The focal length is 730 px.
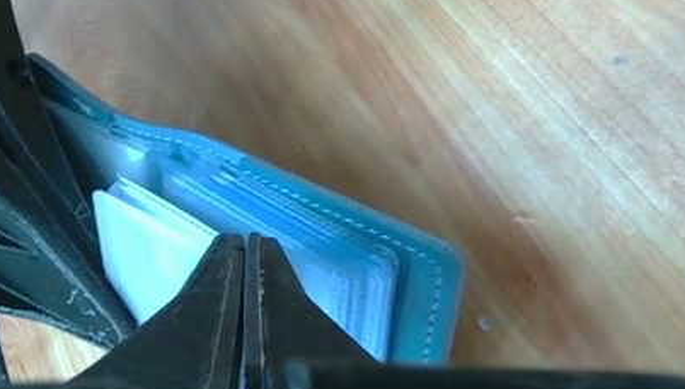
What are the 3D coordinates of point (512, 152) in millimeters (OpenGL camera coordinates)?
(37, 10, -170)

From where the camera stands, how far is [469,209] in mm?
177

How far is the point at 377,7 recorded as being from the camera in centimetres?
19.6

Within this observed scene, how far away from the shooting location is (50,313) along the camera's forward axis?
7.83 inches

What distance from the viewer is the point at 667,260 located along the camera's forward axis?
149mm

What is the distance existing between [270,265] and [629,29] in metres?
0.088

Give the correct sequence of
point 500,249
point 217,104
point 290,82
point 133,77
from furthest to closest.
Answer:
1. point 133,77
2. point 217,104
3. point 290,82
4. point 500,249

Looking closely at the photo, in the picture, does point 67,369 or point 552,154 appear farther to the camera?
point 67,369

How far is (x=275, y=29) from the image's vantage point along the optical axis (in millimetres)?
223

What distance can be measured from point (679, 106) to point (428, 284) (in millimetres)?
58

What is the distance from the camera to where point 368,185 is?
0.651ft

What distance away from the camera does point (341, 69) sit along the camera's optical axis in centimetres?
20.5

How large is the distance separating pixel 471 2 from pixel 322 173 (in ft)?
0.205

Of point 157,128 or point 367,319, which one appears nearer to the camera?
point 367,319

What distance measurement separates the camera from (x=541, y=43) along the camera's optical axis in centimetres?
16.5

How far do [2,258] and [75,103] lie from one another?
0.049m

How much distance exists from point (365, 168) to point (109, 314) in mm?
78

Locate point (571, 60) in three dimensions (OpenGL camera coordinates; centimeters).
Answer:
(4.8, 2.8, -16.1)

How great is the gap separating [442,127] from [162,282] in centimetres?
7.8

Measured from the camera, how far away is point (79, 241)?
189mm

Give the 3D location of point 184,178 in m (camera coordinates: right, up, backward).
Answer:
(-0.039, 0.004, -0.175)

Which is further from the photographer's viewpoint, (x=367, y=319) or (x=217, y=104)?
(x=217, y=104)

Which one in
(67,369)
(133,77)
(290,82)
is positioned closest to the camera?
(290,82)
